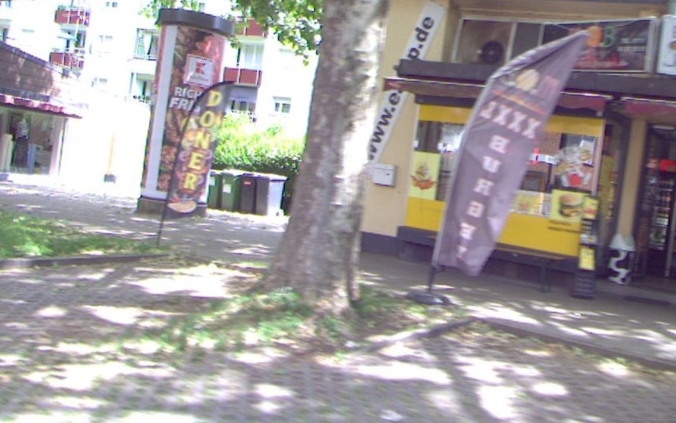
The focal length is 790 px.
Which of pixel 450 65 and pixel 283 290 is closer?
pixel 283 290

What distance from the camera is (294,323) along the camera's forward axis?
268 inches

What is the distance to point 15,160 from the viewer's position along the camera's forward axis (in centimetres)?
2593

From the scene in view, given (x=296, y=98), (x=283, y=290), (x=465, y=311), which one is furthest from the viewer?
(x=296, y=98)

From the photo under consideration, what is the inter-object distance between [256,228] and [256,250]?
4.23 metres

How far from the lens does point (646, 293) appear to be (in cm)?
1071

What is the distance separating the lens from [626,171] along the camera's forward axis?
11133 millimetres

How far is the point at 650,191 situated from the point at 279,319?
9.47 m

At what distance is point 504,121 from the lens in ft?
27.0

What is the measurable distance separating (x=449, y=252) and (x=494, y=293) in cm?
179

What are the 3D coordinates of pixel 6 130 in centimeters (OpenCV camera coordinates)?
(-1166, -277, 3031)

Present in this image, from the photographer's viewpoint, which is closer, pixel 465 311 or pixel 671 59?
pixel 465 311

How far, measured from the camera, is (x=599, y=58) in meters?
10.5

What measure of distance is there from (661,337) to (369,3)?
4393 mm

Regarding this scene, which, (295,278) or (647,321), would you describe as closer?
(295,278)

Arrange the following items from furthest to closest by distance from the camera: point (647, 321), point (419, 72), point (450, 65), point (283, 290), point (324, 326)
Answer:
point (450, 65) > point (419, 72) > point (647, 321) > point (283, 290) > point (324, 326)

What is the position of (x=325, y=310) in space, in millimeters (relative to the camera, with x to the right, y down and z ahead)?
(-87, 834, 7065)

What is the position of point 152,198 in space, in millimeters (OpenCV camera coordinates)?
(-3828, -268, 17441)

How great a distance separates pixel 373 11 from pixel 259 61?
44044 mm

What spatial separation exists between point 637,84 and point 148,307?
6.68m

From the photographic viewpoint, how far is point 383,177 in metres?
13.2

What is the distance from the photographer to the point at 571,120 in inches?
425

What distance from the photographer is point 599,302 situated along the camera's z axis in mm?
10125
